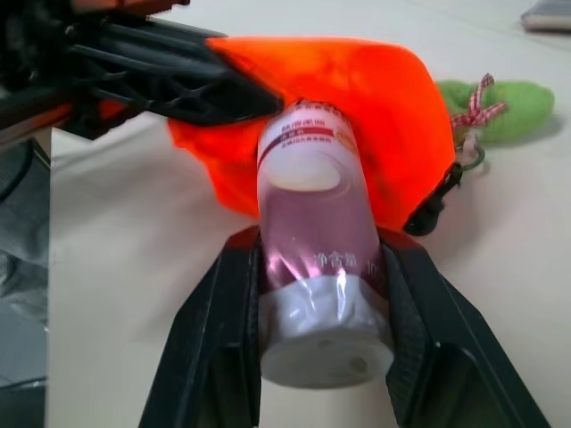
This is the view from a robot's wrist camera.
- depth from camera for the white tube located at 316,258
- 7.2 centimetres
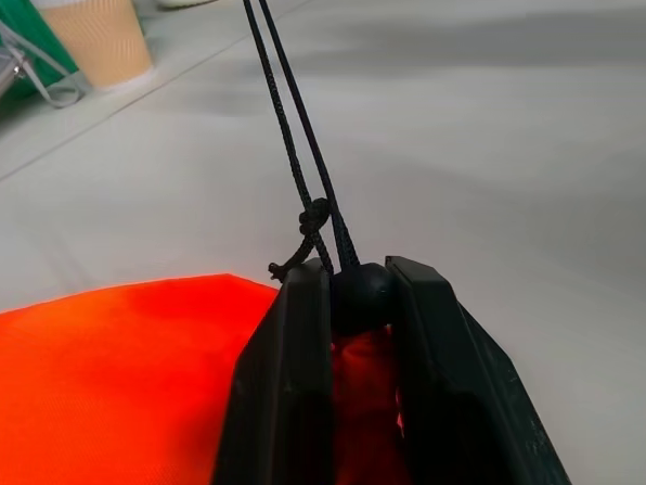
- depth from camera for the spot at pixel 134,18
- 33.0 centimetres
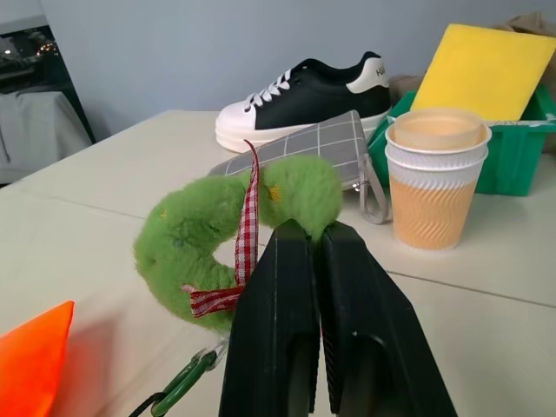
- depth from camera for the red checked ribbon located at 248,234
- 9.8 centimetres
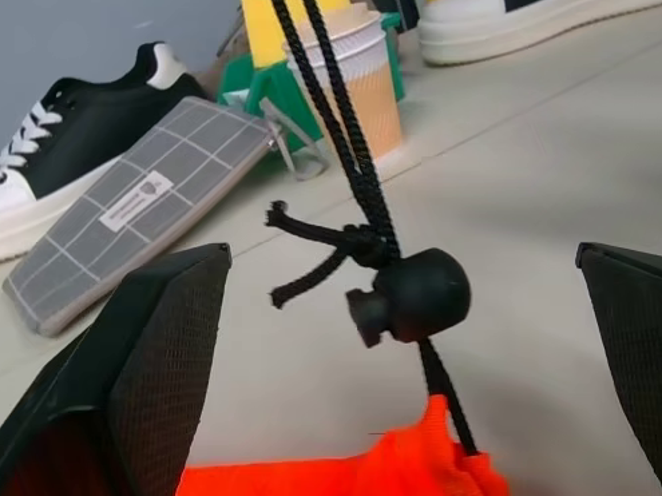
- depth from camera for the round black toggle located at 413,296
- 8.9 centimetres
